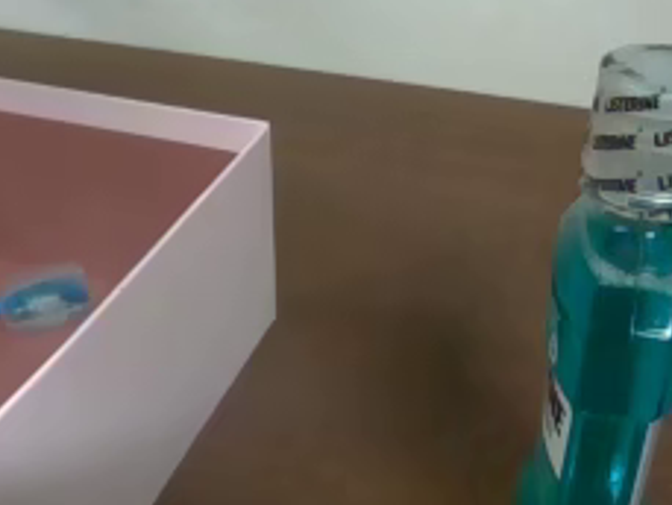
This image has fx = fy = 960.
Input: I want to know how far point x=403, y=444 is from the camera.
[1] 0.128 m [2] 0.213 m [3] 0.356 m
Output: [3]
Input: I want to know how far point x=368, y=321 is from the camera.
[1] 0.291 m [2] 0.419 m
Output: [2]
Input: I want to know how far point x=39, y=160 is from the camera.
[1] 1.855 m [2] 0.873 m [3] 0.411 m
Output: [3]
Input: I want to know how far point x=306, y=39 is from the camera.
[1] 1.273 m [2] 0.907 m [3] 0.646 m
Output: [3]
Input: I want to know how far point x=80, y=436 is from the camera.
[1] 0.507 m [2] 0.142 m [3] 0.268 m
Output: [3]
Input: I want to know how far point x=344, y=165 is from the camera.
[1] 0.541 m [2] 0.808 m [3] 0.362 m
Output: [1]
